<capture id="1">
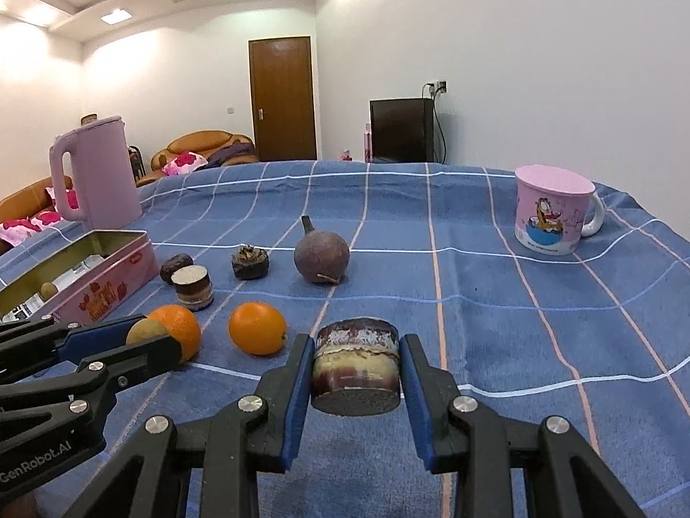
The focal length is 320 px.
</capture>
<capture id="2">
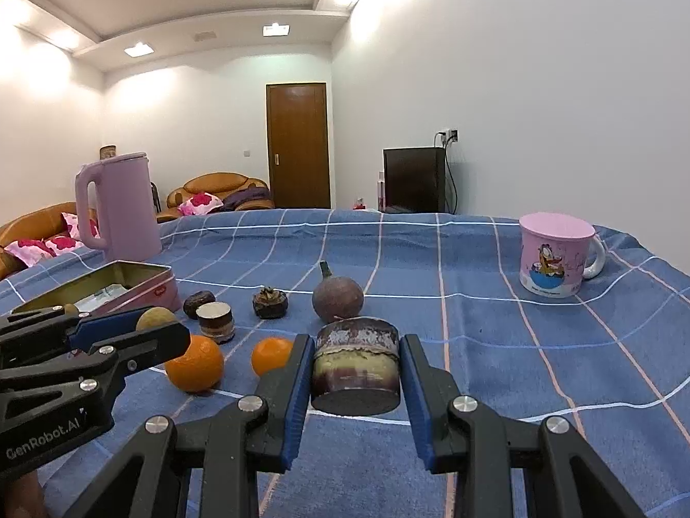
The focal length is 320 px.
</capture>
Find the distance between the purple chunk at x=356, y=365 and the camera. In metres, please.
0.101
